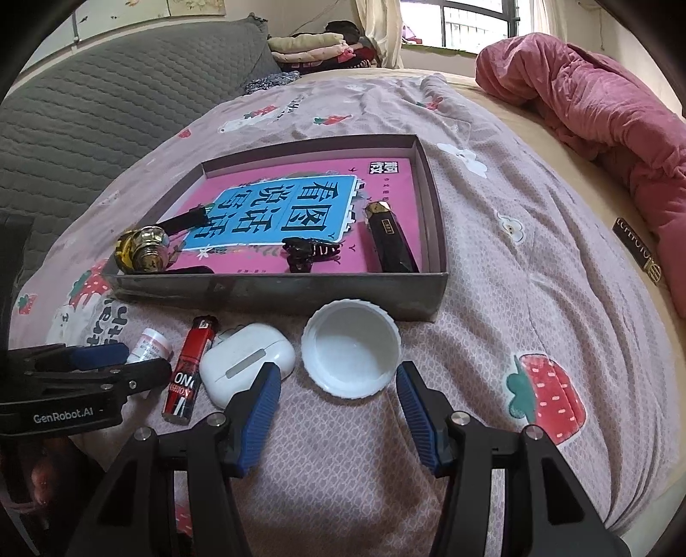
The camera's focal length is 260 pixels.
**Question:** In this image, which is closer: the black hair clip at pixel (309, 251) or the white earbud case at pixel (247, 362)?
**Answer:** white earbud case

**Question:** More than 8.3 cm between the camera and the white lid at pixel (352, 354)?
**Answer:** Yes

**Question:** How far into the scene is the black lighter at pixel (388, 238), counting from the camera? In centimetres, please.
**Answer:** 15

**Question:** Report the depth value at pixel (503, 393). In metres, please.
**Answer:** 0.11

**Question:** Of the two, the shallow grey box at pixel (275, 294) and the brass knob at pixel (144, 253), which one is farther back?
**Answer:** brass knob

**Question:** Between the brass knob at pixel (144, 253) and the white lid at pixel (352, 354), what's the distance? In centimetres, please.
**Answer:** 20

